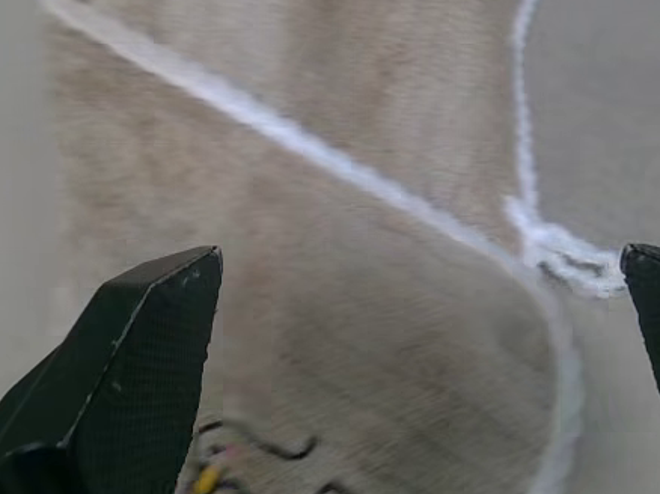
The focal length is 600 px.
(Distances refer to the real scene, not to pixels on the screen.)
What is the Euclidean distance between the spot at pixel (546, 204) and the spot at pixel (296, 246)? No need to be exact. Spell it out.
Answer:
Ninety millimetres.
Is the spot at pixel (296, 246) more remote from the camera than the spot at pixel (311, 461)? (Y/N)
Answer:
Y.
What's nearer the camera in this picture, the spot at pixel (419, 155) or the spot at pixel (425, 434)?
Answer:
The spot at pixel (425, 434).
how far the spot at pixel (425, 434) from the spot at pixel (299, 386)
No need to be exact. Spell it out.
Answer:
Thirty millimetres.
what's the real distance the spot at pixel (419, 155) to the spot at pixel (311, 461)
No need to be exact. Spell it out.
Answer:
Ninety-six millimetres.
Is it more than 300 millimetres from the camera to the spot at pixel (546, 204)? (Y/N)
Answer:
N.
Has the spot at pixel (299, 386) got more than 300 millimetres of space between it and the camera? (Y/N)
Answer:
N.
Camera-to-spot at pixel (303, 487) range? No need to be exact. Spell it out.
Answer:
One hundred twenty-eight millimetres.
